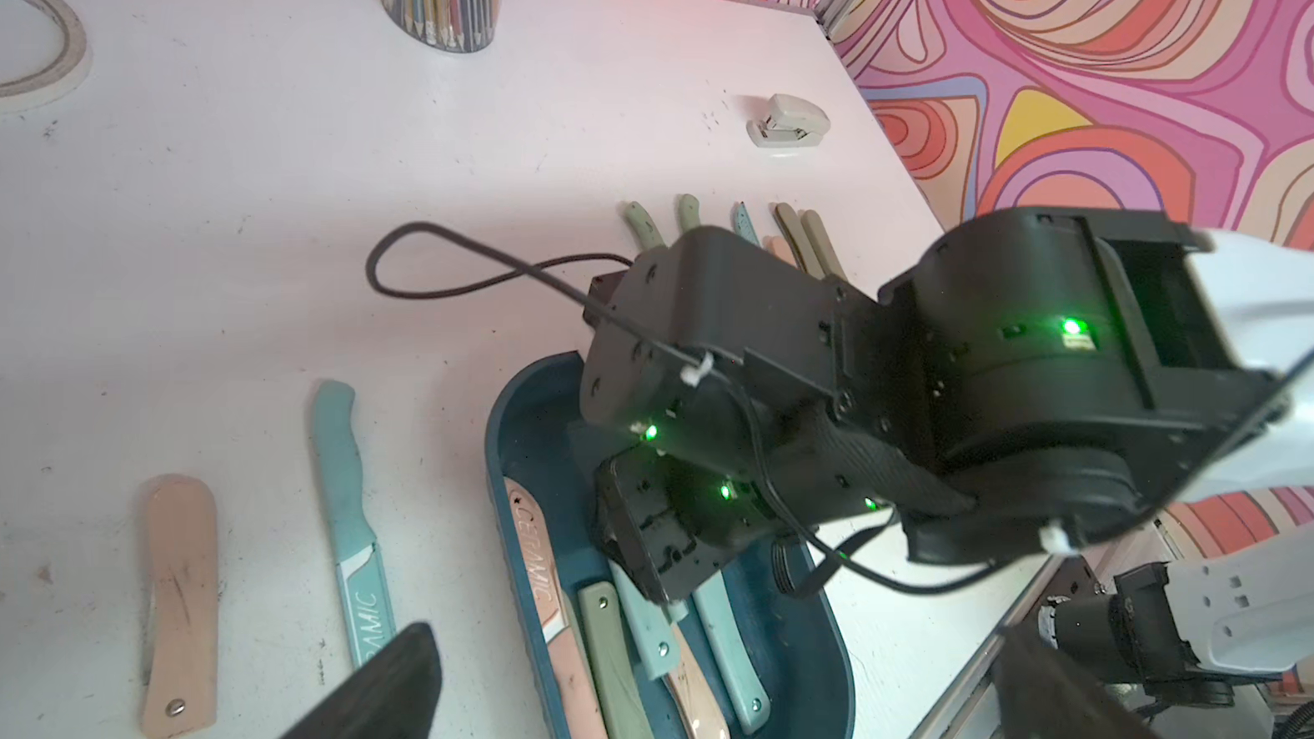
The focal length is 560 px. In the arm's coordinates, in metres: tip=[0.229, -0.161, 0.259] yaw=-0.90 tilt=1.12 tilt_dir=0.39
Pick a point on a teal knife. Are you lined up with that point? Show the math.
Teal knife: at (360, 570)
Spot straight below the gripper: (460, 702)
Error right in the image ≈ -0.058 m
Error up in the image ≈ 0.050 m
Image right, in the arm's axes = (cos(yaw), sin(yaw)) = (cos(-0.90), sin(-0.90)) = (0.622, -0.783)
Image up, in the arm's axes = (-sin(yaw), cos(yaw)) = (0.783, 0.622)
Move = error right · image right + error up · image up = -0.058 · (0.622, -0.783) + 0.050 · (0.783, 0.622) = (0.003, 0.077) m
Goal = tip + move = (0.229, -0.161) + (0.003, 0.077) = (0.232, -0.084) m
Length of the move = √(0.003² + 0.077²) = 0.077 m
Lined up (within 0.02 m)? 0.077 ≥ 0.02, so no
